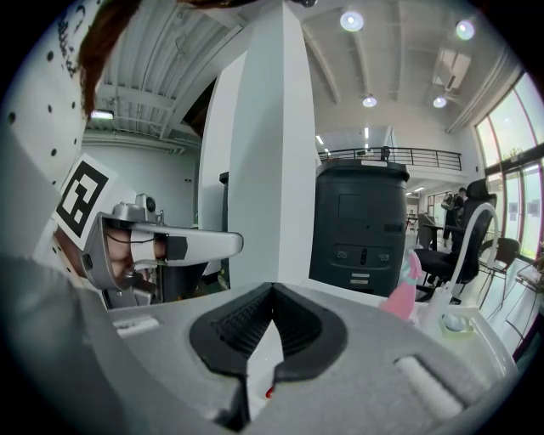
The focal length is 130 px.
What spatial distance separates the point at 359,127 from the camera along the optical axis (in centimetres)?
395.8

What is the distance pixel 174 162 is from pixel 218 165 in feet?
9.796

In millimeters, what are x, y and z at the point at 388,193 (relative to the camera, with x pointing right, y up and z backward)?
(568, 117, -503)

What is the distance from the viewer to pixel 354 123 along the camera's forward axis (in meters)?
3.987

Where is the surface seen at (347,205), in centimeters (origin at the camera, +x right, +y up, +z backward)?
(36.1, 5.8, -57.9)

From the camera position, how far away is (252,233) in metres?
0.338

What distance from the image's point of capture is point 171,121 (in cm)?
161.0

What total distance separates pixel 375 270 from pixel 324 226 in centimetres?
36.6

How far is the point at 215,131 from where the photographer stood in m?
0.983

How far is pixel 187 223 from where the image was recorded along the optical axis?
324.6cm

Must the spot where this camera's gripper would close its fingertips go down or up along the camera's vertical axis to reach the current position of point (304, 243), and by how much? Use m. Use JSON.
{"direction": "down", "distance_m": 0.035}

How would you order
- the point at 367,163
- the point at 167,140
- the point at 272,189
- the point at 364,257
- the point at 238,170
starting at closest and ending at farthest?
the point at 272,189, the point at 238,170, the point at 367,163, the point at 364,257, the point at 167,140

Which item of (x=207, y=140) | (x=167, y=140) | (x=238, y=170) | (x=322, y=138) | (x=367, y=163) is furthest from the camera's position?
(x=322, y=138)

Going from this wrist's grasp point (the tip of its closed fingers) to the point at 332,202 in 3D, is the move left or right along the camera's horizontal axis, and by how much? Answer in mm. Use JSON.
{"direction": "right", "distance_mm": 303}

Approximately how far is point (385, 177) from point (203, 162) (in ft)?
4.135

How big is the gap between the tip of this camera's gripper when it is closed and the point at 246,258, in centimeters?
27.0

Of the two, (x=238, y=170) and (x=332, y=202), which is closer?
(x=238, y=170)

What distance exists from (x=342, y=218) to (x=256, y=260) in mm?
476

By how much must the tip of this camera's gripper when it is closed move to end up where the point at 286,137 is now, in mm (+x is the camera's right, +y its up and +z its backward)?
(38, 244, -170)

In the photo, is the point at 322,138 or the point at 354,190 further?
the point at 322,138

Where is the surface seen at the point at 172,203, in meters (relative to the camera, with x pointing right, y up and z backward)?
(-2.712, 0.364, -2.927)

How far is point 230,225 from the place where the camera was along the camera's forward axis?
39.3 cm

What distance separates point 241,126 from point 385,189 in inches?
26.94

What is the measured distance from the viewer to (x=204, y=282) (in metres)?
1.078

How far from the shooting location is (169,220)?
2.877 meters

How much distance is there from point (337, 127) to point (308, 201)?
5.815 metres

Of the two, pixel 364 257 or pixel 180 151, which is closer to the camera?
pixel 364 257
